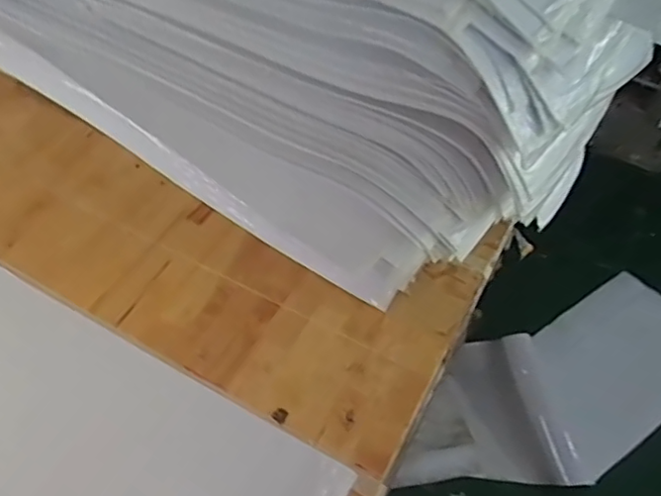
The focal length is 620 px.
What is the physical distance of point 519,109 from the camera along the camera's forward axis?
59.9 cm

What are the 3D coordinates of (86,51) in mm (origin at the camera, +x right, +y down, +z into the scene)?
(-362, -291, 896)

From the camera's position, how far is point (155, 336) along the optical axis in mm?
721

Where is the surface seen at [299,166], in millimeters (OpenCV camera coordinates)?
(-40, -101, 773)

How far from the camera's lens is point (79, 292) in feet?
2.444

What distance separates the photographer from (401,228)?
75.6cm

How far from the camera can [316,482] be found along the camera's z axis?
2.067ft

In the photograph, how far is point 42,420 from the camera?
60.2 cm

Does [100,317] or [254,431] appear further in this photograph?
[100,317]

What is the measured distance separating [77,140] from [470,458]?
1104mm

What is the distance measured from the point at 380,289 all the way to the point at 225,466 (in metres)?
0.274

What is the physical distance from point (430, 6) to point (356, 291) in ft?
1.139

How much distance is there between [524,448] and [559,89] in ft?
3.590

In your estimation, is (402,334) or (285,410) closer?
(285,410)

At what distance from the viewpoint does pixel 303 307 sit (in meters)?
0.766

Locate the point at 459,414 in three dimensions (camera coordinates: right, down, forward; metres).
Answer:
(0.302, 0.394, 1.507)

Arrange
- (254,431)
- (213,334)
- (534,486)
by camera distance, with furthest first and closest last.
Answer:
1. (534,486)
2. (213,334)
3. (254,431)

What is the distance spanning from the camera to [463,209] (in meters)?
0.746

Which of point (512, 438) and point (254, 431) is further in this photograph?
point (512, 438)

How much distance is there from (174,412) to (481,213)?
41.4 centimetres

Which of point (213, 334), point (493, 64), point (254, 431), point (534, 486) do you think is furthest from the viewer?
point (534, 486)

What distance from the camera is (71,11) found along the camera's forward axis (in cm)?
88.9

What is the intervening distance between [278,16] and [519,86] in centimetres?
25.7
